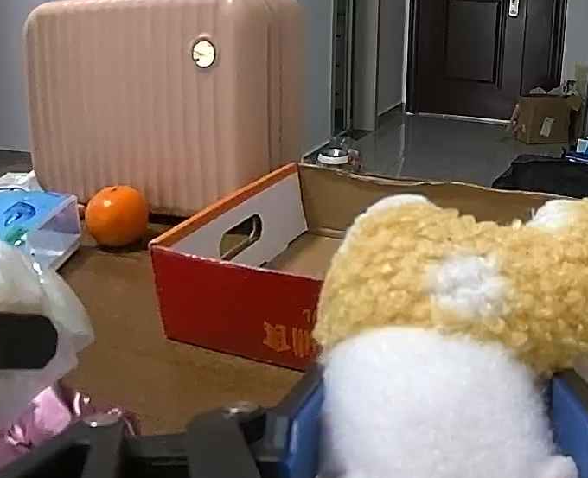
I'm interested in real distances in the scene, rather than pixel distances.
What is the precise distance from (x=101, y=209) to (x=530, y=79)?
14.648 feet

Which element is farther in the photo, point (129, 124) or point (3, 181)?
point (3, 181)

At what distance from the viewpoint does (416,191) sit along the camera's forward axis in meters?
0.568

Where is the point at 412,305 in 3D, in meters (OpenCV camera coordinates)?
(0.024, 0.014, 0.132)

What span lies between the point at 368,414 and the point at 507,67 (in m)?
4.824

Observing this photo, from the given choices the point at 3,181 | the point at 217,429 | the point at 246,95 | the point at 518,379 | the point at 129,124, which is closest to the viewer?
the point at 217,429

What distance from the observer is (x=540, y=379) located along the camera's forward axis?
0.409 feet

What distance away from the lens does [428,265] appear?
13.6 centimetres

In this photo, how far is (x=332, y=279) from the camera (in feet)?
0.489

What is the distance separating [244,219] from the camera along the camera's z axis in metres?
0.535

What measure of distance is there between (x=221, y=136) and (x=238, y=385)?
0.278 m

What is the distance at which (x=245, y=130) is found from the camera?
604 mm

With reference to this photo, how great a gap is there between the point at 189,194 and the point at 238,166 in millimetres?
64

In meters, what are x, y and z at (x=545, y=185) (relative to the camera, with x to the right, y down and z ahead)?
(0.510, -0.110, 1.242)

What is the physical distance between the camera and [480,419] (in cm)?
11.0

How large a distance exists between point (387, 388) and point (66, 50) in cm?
63.2

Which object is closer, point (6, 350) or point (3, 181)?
point (6, 350)

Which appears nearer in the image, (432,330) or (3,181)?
(432,330)

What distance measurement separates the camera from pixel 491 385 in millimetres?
116

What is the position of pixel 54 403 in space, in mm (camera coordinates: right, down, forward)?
(-122, 80, 299)

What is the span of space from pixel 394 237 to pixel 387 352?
30 mm

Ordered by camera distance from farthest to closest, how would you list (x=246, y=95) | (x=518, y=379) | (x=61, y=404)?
(x=246, y=95), (x=61, y=404), (x=518, y=379)

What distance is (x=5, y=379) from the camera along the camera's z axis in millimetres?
203
